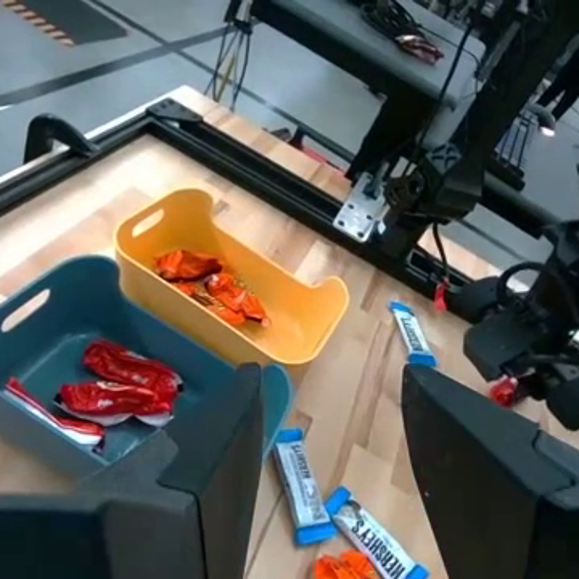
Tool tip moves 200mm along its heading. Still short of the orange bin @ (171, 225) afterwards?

Yes.

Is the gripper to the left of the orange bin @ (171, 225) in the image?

No.

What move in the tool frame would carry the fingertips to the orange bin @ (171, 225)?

128mm to the left; 58mm down; 416mm forward.

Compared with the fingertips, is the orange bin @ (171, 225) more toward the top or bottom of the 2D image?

Top.

